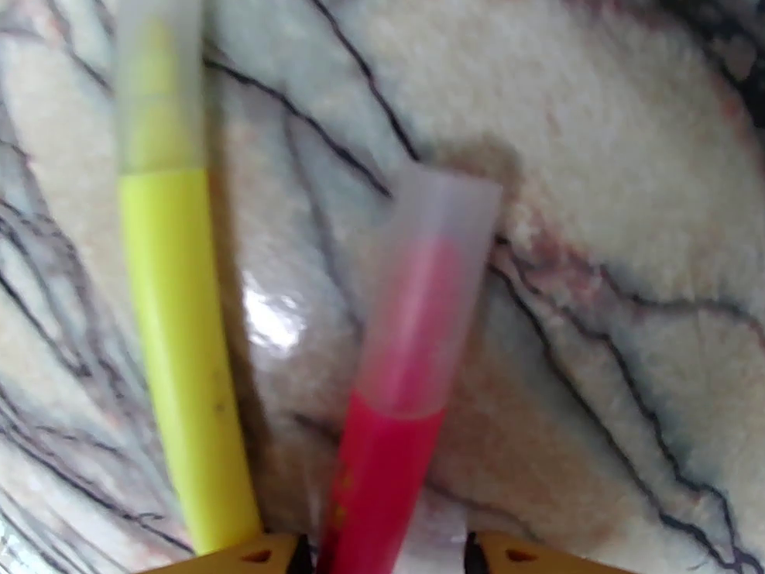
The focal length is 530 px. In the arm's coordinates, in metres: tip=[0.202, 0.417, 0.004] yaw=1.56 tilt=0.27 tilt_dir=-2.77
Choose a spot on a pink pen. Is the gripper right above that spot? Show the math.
Pink pen: at (442, 226)
Where the gripper would land: (403, 515)
Error right in the image: about 0.006 m
Error up in the image: about 0.056 m
Image right, in the arm's axes = (cos(yaw), sin(yaw)) = (cos(1.56), sin(1.56)) = (0.011, 1.000)
Image up, in the arm's axes = (-sin(yaw), cos(yaw)) = (-1.000, 0.011)
Move = error right * image right + error up * image up = 0.006 * (0.011, 1.000) + 0.056 * (-1.000, 0.011) = (-0.056, 0.007) m
Target = tip + move = (0.202, 0.417) + (-0.056, 0.007) = (0.146, 0.424) m
Distance to move = sqrt((-0.056)^2 + 0.007^2) = 0.056 m
Lined up (within 0.02 m)? 0.056 >= 0.02, so no
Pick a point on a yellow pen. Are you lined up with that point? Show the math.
Yellow pen: at (159, 17)
Where the gripper would land: (403, 515)
Error right in the image: about -0.041 m
Error up in the image: about 0.093 m
Image right, in the arm's axes = (cos(yaw), sin(yaw)) = (cos(1.56), sin(1.56)) = (0.011, 1.000)
Image up, in the arm's axes = (-sin(yaw), cos(yaw)) = (-1.000, 0.011)
Move = error right * image right + error up * image up = -0.041 * (0.011, 1.000) + 0.093 * (-1.000, 0.011) = (-0.093, -0.040) m
Target = tip + move = (0.202, 0.417) + (-0.093, -0.040) = (0.109, 0.377) m
Distance to move = sqrt((-0.093)^2 + (-0.040)^2) = 0.101 m
Lined up (within 0.02 m)? 0.101 >= 0.02, so no
